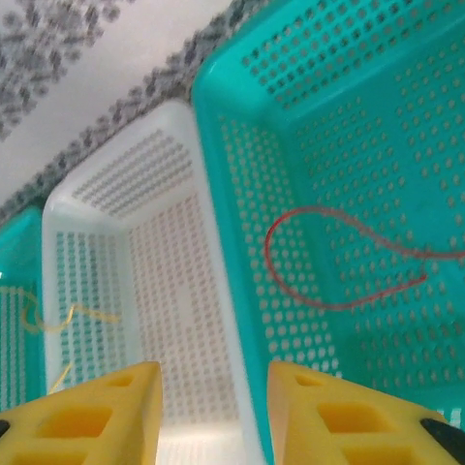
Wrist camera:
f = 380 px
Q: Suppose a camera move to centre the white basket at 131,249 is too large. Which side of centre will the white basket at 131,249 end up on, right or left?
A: right
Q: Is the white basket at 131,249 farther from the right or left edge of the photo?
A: right
